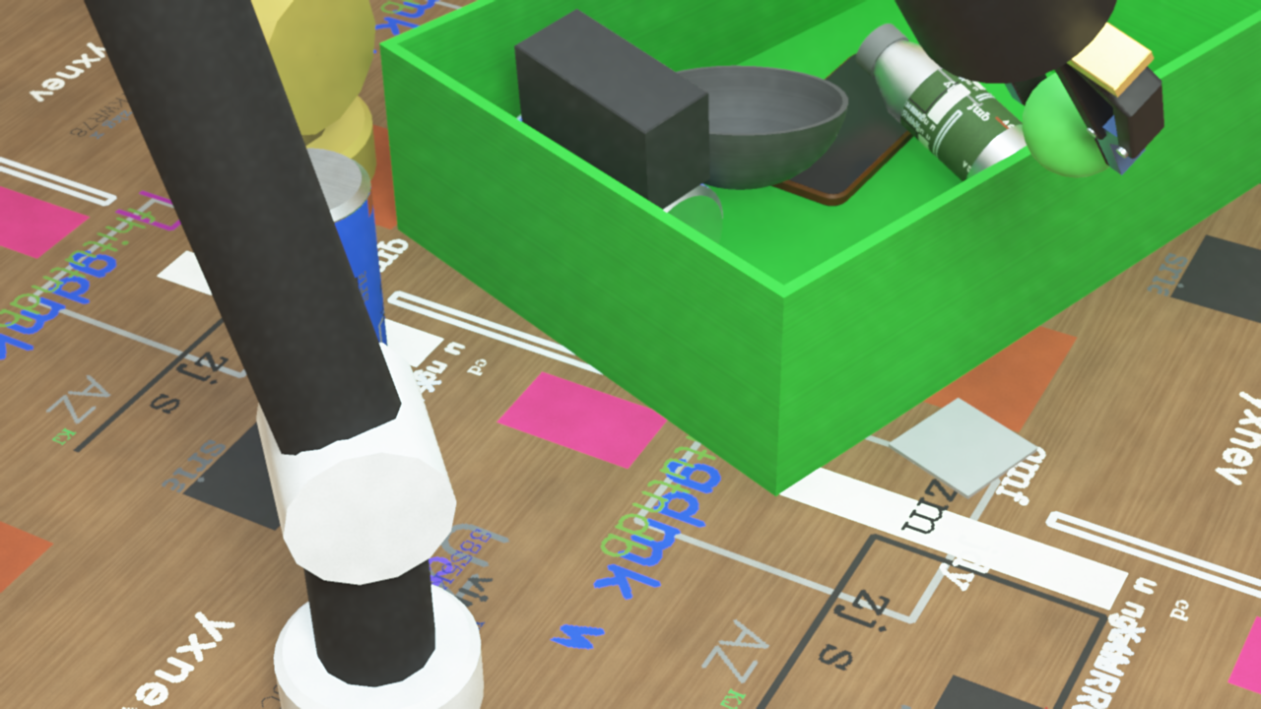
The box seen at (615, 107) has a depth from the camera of 1.070 m.
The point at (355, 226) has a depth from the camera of 1.022 m.
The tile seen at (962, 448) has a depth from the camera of 1.054 m.
